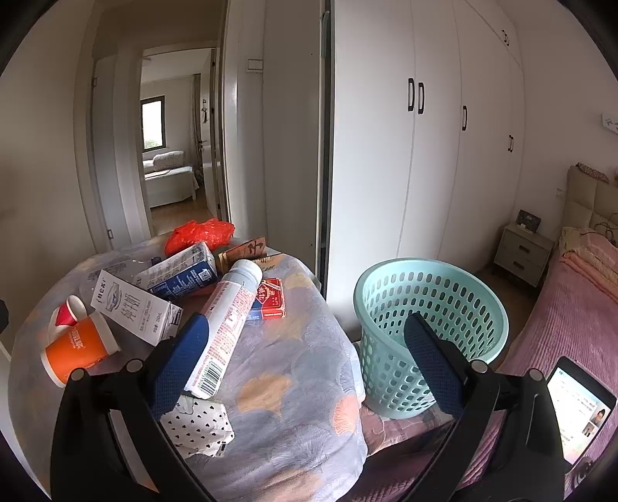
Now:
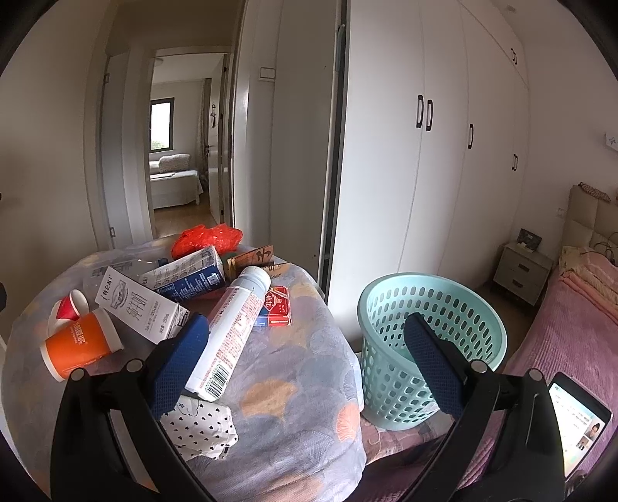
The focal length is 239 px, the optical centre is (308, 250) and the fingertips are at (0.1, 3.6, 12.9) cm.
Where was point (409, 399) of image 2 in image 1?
[410, 388]
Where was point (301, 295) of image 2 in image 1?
[295, 286]
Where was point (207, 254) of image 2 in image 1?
[198, 250]
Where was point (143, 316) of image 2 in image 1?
[137, 317]
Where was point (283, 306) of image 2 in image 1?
[276, 298]
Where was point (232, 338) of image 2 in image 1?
[224, 334]
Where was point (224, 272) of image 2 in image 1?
[216, 267]
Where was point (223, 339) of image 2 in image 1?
[214, 336]
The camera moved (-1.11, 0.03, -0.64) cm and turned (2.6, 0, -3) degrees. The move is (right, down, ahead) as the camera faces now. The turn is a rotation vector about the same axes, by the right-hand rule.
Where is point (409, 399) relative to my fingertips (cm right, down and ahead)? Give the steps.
In image 1: (410, 388)
Lens distortion: too large to triangulate
Estimated depth ≈ 26.5 cm
Right of the camera ≈ 14.2 cm
Down from the camera ≈ 21.0 cm
From the fingertips = (right, down, depth) - fingertips = (14.2, 21.0, 26.5) - (0.1, 3.6, 12.9) = (14.1, 17.4, 13.6) cm
Between the fingers? no
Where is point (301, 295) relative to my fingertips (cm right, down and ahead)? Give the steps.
In image 1: (295, 286)
Lens distortion: small
Without the rotation = (295, 286) rotated by (-2.6, 0, 3) degrees = (293, 296)
Disparity in x = 293 - 301 = -8 px, too small to triangulate
Estimated depth ≈ 33.6 cm
Right of the camera ≈ -1.0 cm
Down from the camera ≈ 6.5 cm
From the fingertips = (right, down, depth) - fingertips = (-1.0, 6.5, 33.6) - (0.1, 3.6, 12.9) = (-1.1, 2.9, 20.7) cm
Between the fingers? no
